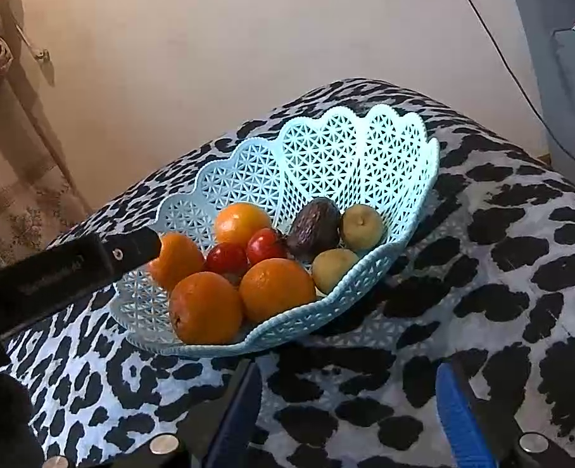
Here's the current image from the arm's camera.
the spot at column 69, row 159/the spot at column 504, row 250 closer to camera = the spot at column 504, row 250
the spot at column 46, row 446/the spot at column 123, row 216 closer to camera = the spot at column 46, row 446
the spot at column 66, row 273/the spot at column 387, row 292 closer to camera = the spot at column 66, row 273
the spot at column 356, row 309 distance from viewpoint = 20.0 centimetres
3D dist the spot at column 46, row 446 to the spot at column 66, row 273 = 20.7 centimetres
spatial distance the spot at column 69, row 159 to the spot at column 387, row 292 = 144.4 centimetres
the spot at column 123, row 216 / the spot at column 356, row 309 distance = 42.9 centimetres
